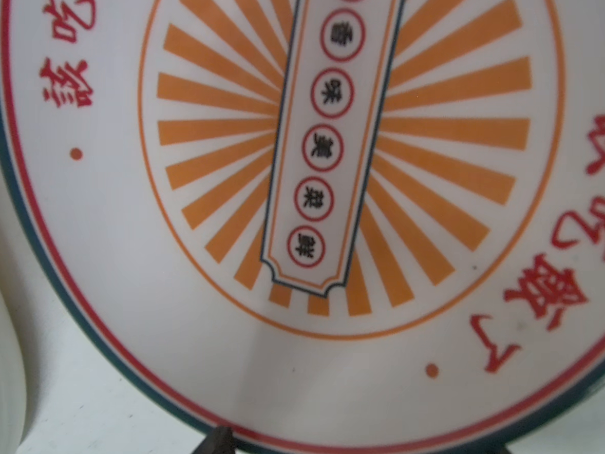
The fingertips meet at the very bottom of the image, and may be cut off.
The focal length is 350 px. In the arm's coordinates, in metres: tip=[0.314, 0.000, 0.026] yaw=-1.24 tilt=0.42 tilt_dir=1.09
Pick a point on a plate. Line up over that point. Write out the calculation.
Plate: at (340, 155)
Spot straight below the gripper: (346, 442)
Offset right in the image ≈ -0.004 m
Offset up in the image ≈ 0.072 m
Image right, in the arm's axes = (cos(yaw), sin(yaw)) = (cos(-1.24), sin(-1.24)) = (0.325, -0.946)
Image up, in the arm's axes = (-sin(yaw), cos(yaw)) = (0.946, 0.325)
Move = offset right × image right + offset up × image up = -0.004 × (0.325, -0.946) + 0.072 × (0.946, 0.325) = (0.067, 0.027) m
Target = tip + move = (0.314, 0.000) + (0.067, 0.027) = (0.381, 0.027) m
Length of the move = √(0.067² + 0.027²) = 0.072 m
Already lined up (within 0.02 m)? 0.072 ≥ 0.02, so no
